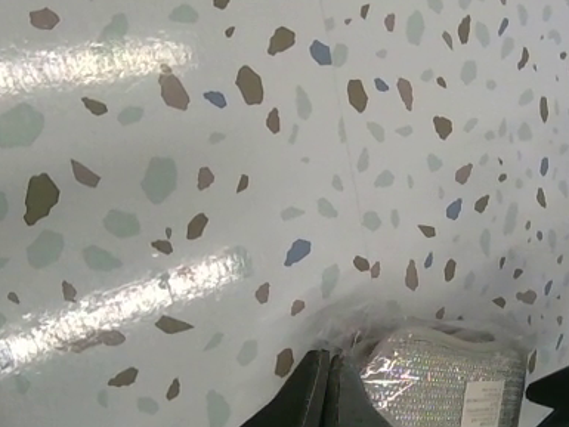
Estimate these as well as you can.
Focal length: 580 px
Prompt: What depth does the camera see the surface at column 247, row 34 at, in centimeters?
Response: approx. 29.2 centimeters

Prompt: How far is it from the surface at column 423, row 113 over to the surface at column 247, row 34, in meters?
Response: approx. 0.131 meters

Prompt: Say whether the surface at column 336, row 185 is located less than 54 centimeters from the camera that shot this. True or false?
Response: true

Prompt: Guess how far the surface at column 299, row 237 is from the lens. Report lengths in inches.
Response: approx. 12.4 inches

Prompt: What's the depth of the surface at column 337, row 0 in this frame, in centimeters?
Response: approx. 32.3 centimeters

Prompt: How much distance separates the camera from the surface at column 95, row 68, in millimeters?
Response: approx. 252 millimeters

